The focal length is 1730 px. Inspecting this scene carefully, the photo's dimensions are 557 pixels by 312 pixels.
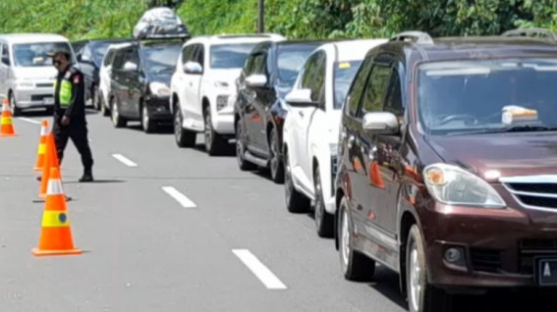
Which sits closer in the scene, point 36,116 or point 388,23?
point 388,23

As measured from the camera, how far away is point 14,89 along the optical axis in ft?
132

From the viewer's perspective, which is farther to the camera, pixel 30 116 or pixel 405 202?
pixel 30 116

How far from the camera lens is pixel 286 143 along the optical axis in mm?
18438

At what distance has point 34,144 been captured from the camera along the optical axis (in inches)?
1184

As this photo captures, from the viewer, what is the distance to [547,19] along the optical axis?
3002cm

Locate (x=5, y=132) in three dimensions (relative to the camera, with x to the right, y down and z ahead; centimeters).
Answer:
(-507, -42, 3261)

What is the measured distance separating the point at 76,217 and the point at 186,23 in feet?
133

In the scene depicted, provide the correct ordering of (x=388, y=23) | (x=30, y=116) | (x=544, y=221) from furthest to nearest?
(x=30, y=116), (x=388, y=23), (x=544, y=221)

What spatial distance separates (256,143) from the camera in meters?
22.3

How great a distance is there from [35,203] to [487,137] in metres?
9.32

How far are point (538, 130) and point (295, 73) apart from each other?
34.2ft

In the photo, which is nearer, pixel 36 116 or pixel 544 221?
pixel 544 221

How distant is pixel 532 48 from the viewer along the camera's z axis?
1213 cm

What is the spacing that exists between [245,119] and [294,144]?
5.30 meters

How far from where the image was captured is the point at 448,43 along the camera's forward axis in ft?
40.9

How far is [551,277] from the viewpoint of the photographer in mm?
10357

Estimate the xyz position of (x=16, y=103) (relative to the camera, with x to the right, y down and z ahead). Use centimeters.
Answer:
(-605, -121, 4053)

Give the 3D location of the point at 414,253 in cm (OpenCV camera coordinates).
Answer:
(86, 62, 1099)

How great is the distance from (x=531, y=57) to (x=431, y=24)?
21482 mm

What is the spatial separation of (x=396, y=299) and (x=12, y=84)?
95.6ft

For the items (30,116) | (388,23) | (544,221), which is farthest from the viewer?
(30,116)

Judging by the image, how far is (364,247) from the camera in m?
12.5
